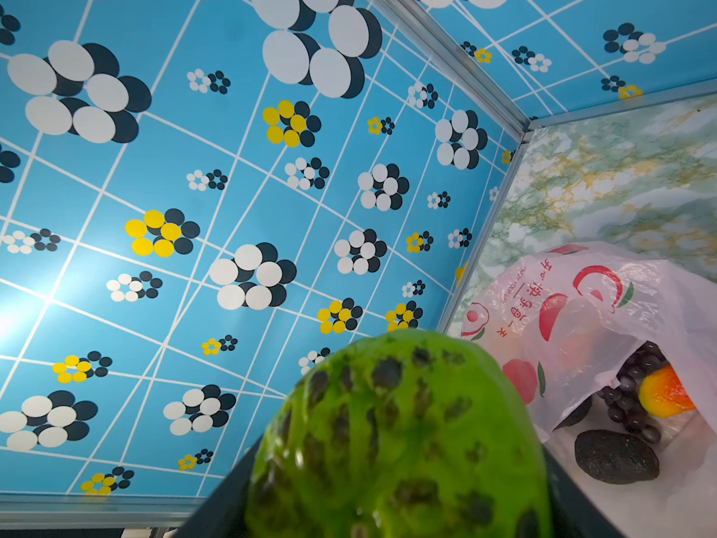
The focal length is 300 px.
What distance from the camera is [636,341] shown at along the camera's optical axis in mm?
287

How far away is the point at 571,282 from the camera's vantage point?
33.8cm

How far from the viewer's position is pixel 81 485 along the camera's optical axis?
60.0 centimetres

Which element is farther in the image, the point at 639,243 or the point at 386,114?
the point at 386,114

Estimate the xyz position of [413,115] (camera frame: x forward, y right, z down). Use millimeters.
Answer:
(632, 122, -310)

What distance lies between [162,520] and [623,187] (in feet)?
3.28

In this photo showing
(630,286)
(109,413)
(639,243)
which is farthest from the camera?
(109,413)

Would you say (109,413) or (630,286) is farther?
(109,413)

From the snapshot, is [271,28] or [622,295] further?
[271,28]

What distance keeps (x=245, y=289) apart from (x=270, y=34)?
425 millimetres

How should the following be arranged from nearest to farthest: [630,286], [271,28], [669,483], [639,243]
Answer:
[630,286], [669,483], [639,243], [271,28]

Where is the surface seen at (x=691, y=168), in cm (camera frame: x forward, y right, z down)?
(36.4, 46.1, -13.1)

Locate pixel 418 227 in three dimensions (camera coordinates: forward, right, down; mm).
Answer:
(698, 147, -92)

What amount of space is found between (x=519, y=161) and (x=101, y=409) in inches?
37.42

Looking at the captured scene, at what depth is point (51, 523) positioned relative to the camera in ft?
1.88

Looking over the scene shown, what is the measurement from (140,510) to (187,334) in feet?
1.07

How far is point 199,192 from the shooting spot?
1.781 ft

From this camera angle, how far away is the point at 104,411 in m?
0.58

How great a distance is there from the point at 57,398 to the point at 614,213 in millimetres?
948

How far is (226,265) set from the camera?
0.58 metres

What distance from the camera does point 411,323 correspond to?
0.75m

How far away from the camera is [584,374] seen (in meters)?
0.32

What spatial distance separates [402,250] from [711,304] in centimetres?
52.3
